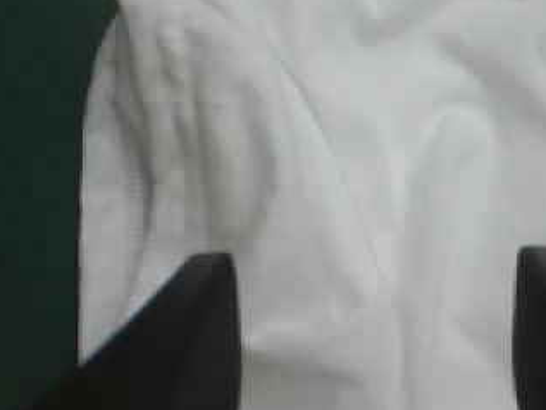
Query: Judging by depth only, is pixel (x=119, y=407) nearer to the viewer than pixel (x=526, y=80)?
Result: yep
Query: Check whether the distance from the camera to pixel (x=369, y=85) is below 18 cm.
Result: nope
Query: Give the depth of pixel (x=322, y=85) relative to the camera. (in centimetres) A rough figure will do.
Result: 28 cm
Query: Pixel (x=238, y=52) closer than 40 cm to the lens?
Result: yep
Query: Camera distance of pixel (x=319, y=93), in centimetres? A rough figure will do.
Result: 28 cm
